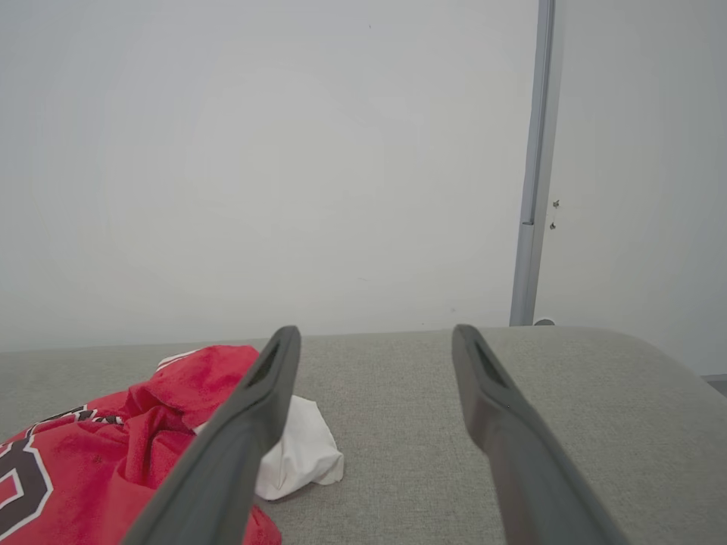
<question>From this vantage point, how far off is point (135,329)? (Unit: centimetres) Roughly is fine.</question>
<answer>around 62 centimeters</answer>
<question>Estimate how far from the lens point (659,502) is. (Unit: centimetres) Roughly is fine.</question>
<answer>around 24 centimeters</answer>
<question>Using depth, how far is point (426,282) from point (659,502)? (Unit: centimetres) Roughly is fine.</question>
<answer>around 42 centimeters</answer>
<question>Verify: point (345,195) has smaller depth from the camera than point (702,478). Yes or no?</question>
<answer>no</answer>
<question>Which one is closer up, point (426,282) or point (651,348)?</question>
<answer>point (651,348)</answer>
